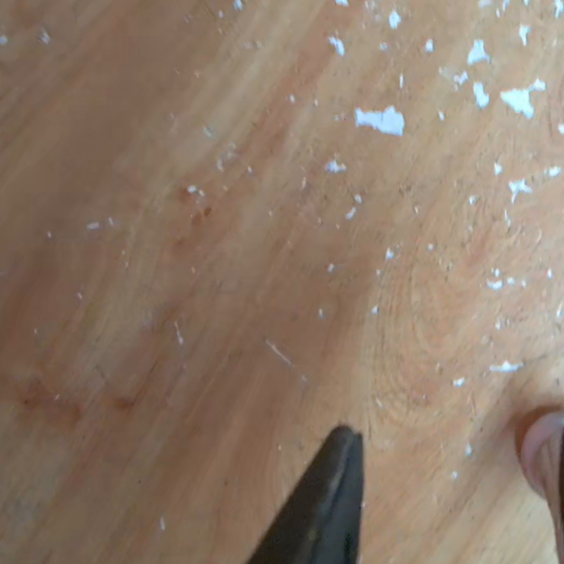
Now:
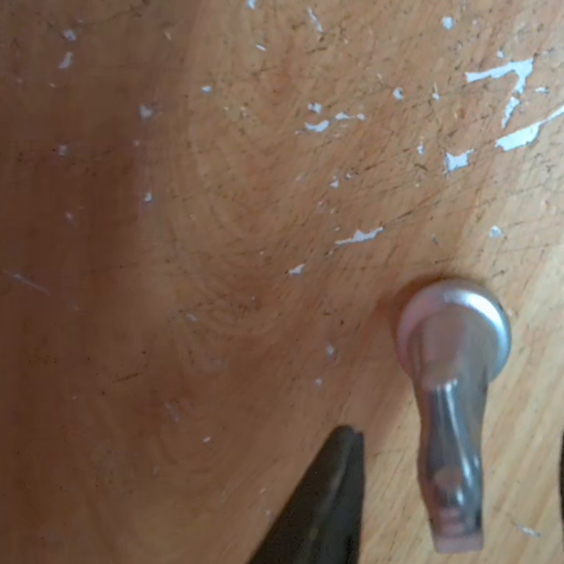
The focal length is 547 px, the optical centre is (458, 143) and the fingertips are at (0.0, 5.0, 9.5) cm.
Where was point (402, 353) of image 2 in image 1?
[527, 465]
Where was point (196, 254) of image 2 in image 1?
[395, 356]
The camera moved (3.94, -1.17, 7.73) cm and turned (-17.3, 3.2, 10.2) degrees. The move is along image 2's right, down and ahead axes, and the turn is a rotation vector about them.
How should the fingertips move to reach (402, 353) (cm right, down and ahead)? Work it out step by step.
Same point in image 1: (527, 465)
Lens distortion: small
Corrected for the turn = (527, 465) rotated by (17.3, -3.2, -10.2) degrees = (526, 258)
Shift in x = 526 - 402 = 124 px
Pixels from centre = 526 - 458 = 68 px
Depth = (focal length · move right - pixels from centre · move ahead) / shift = (547 · 3.94 - 68 · 7.73) / 124 = (2155.18 - 525.64) / 124 = 1629.54 / 124 = 13.1 cm
Right of the camera ≈ -1.3 cm
Down from the camera ≈ 4.7 cm
Offset = (right, down, depth) - fingertips = (-1.3, 4.7, 13.1) - (0.0, 5.0, 9.5) = (-1.3, -0.3, 3.6) cm
Is that point where the fingertips would close? no
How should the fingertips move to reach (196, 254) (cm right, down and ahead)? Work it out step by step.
Same point in image 1: (395, 356)
Lens distortion: small
Corrected for the turn = (395, 356) rotated by (17.3, -3.2, -10.2) degrees = (391, 192)
Shift in x = 391 - 196 = 195 px
Pixels from centre = 391 - 458 = -67 px
Depth = (focal length · move right - pixels from centre · move ahead) / shift = (547 · 3.94 - (-67) · 7.73) / 195 = (2155.18 - (-517.91)) / 195 = 2673.09 / 195 = 13.7 cm
Right of the camera ≈ -6.6 cm
Down from the camera ≈ 2.6 cm
Offset = (right, down, depth) - fingertips = (-6.6, 2.6, 13.7) - (0.0, 5.0, 9.5) = (-6.6, -2.4, 4.2) cm
Is that point where the fingertips would close? no
